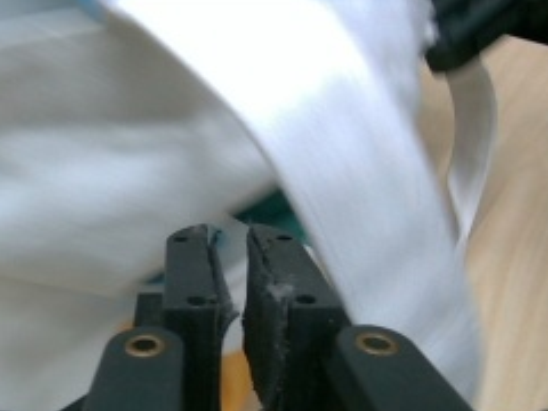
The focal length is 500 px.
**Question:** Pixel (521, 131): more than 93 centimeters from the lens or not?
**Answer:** Nope

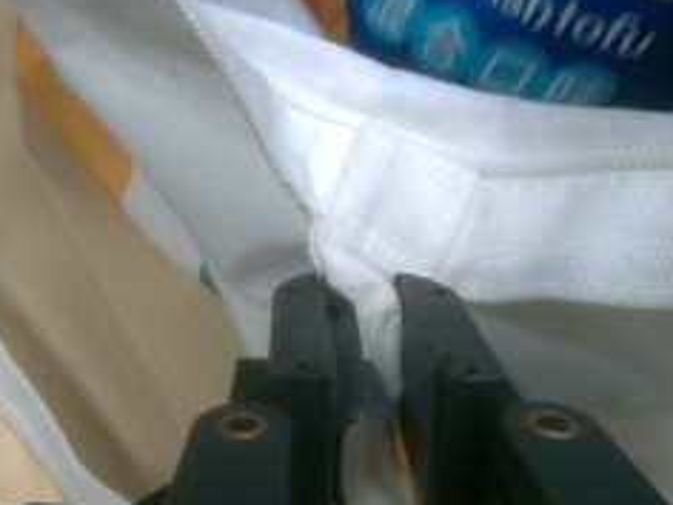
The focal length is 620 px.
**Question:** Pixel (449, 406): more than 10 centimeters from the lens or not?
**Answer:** Nope

